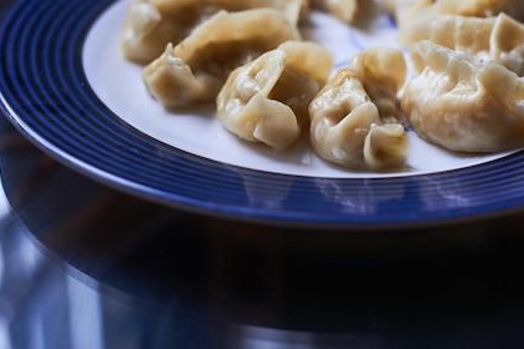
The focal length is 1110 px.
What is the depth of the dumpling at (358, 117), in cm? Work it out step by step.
Edges: (372, 47), (372, 171)
True size ≈ 4.2 cm
Apparent size = 171 - 47 = 124 px
Distance from the camera = focal length · true size / apparent size = 1110 · 4.2 / 124 = 37.6 cm
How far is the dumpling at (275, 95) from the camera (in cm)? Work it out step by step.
Edges: (296, 41), (248, 141)
True size ≈ 4.0 cm
Apparent size = √((296 - 248)² + (141 - 41)²) = 111 px
Distance from the camera = focal length · true size / apparent size = 1110 · 4.0 / 111 = 40.0 cm
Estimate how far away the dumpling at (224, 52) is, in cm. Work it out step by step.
Edges: (154, 98), (279, 11)
True size ≈ 5.9 cm
Apparent size = √((279 - 154)² + (98 - 11)²) = 152 px
Distance from the camera = focal length · true size / apparent size = 1110 · 5.9 / 152 = 43.1 cm
